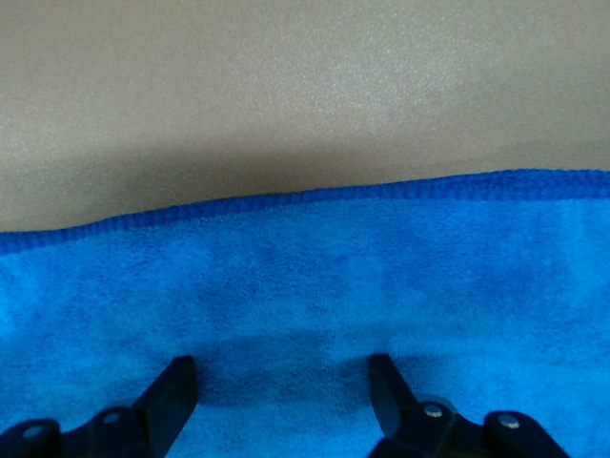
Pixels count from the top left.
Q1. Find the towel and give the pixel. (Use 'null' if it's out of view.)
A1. (333, 287)

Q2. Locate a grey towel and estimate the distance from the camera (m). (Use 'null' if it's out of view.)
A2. null

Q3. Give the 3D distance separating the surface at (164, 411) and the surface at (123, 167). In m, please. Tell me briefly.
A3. The surface at (123, 167) lies at a distance from the surface at (164, 411) of about 0.083 metres.

